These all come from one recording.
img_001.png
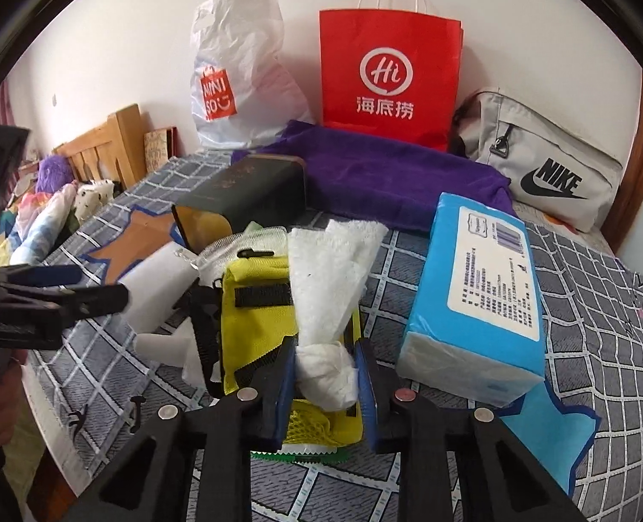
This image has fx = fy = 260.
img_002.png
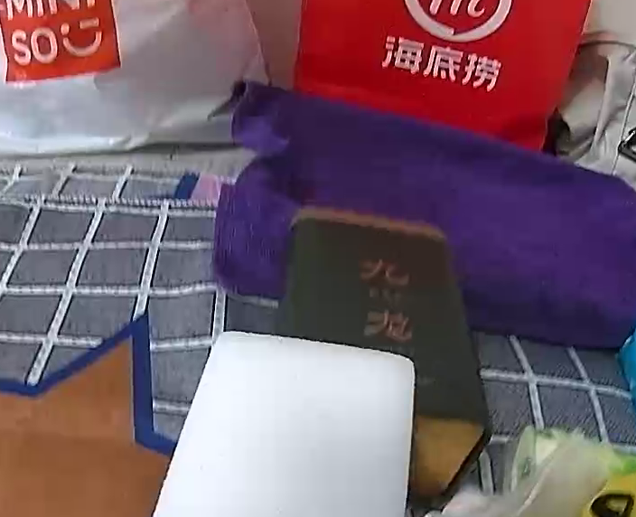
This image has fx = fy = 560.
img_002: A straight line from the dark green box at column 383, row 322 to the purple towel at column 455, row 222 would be 0.207 meters long.
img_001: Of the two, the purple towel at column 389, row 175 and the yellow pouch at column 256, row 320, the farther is the purple towel.
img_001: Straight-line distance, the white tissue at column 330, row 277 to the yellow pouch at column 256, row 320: 0.047 meters.
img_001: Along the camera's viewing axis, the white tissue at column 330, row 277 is 0.116 meters out.
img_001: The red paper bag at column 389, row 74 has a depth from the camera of 0.330 meters.
